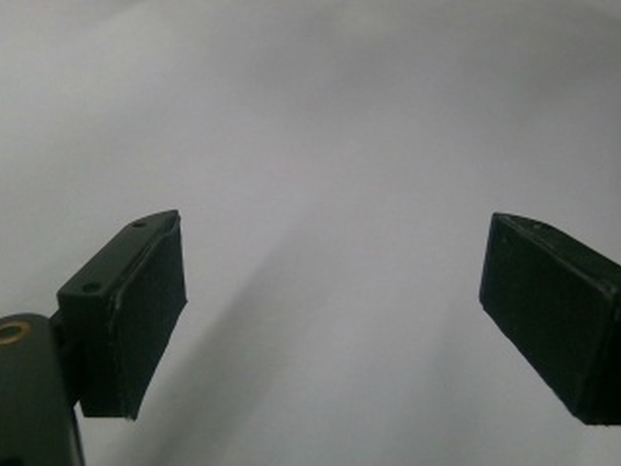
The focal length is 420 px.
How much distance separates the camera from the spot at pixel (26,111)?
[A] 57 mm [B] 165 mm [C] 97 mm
B

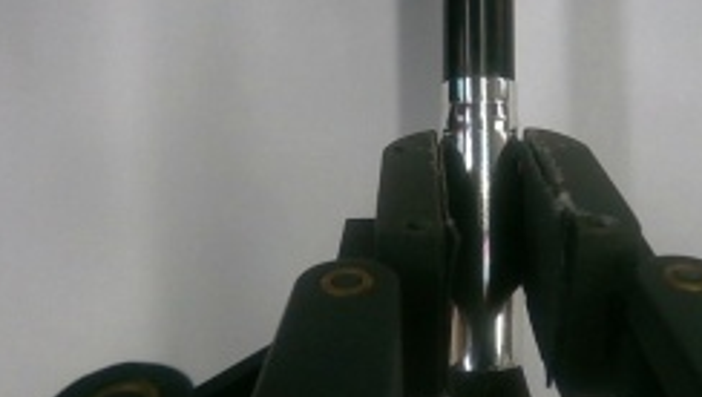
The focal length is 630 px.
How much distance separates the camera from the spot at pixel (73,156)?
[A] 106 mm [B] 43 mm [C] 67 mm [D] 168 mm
D

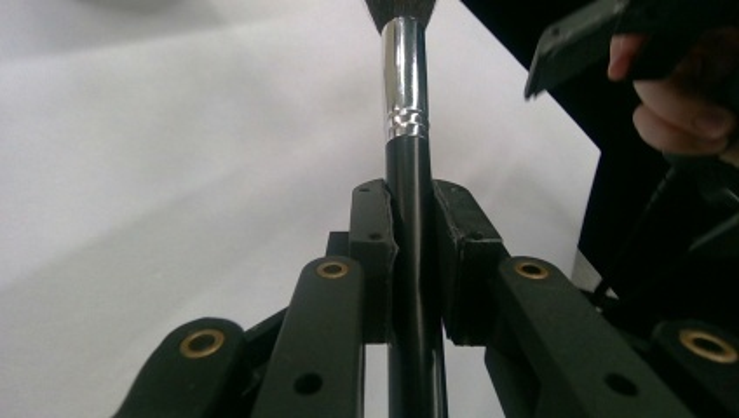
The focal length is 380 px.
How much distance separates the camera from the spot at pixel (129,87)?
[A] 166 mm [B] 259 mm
A

